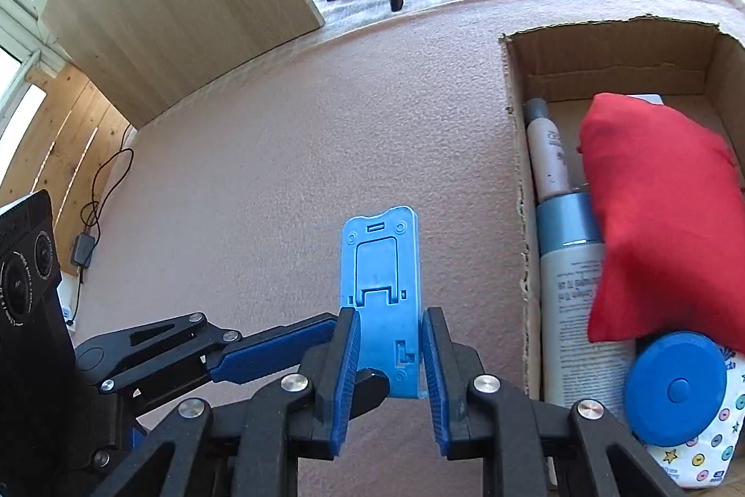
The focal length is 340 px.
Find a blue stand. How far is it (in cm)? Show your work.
Pixel: (383, 267)
Edge pixels: (376, 215), (385, 374)
Size in pixels = sqrt((385 - 376)^2 + (374 - 215)^2) = 159 px
True size: about 6.4 cm
Depth = focal length * true size / size in pixels = 340 * 6.4 / 159 = 13.7 cm
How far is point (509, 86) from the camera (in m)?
0.155
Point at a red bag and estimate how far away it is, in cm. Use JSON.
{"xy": [665, 222], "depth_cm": 9.7}
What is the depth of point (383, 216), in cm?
14.2
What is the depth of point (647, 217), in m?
0.100
